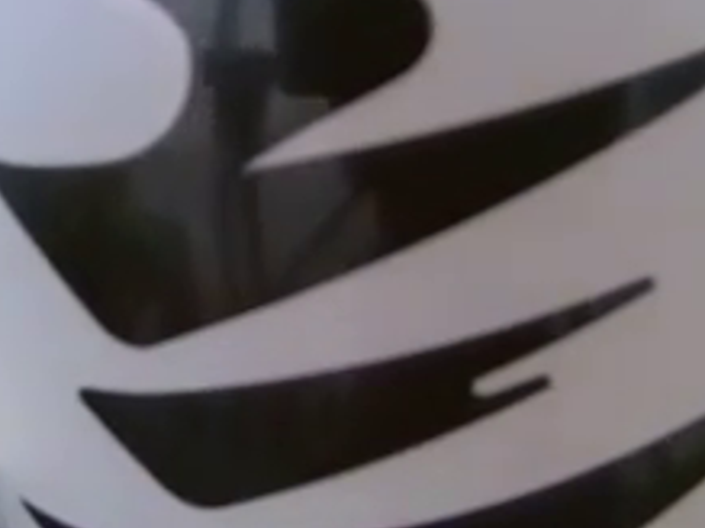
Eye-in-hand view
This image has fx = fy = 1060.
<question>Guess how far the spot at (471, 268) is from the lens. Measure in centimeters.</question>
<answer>Estimated at 5.4 cm.</answer>
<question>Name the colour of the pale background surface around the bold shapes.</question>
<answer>The background surface is white, looking slightly greyish in this light.</answer>
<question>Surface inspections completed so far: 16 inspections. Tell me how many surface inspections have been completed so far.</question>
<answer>So far, 16 inspections have been completed.</answer>
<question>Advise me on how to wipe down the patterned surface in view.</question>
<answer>Use a soft cloth with light pressure, so the glossy finish and the edges of the markings aren't scratched or lifted.</answer>
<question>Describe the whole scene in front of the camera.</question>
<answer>The view is a close-up of a pale surface covered with bold, dark, sweeping shapes that have pointed ends and rounded corners. Faint reflections show in the dark areas, and the picture is a little blurry. It looks like part of a larger graphic or logo, but the object carrying it can't be identified for certain.</answer>
